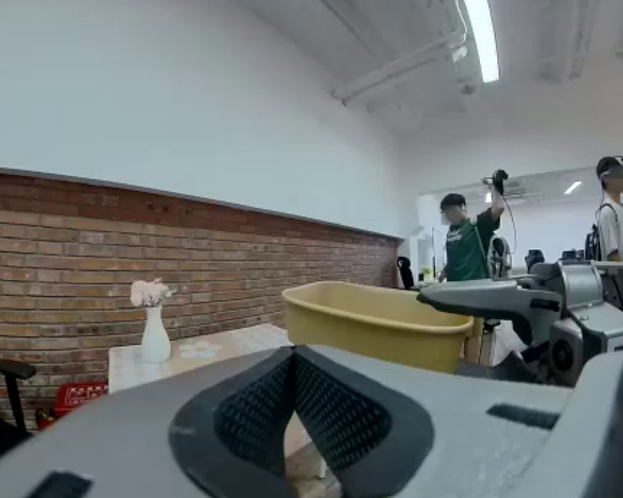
[INFO] the point at column 396, row 261 distance from lens: 3.37 m
[INFO] the point at column 249, row 189 depth estimate: 1.22 m
[INFO] depth to the point at column 364, row 266: 2.54 m
[INFO] the point at column 114, row 210 camera distance: 0.79 m
[INFO] measured depth of the point at column 125, row 289: 0.81 m
[INFO] the point at column 178, row 370 depth (from camera): 0.61 m
[INFO] the point at column 181, row 137 z distance from camera: 0.91 m
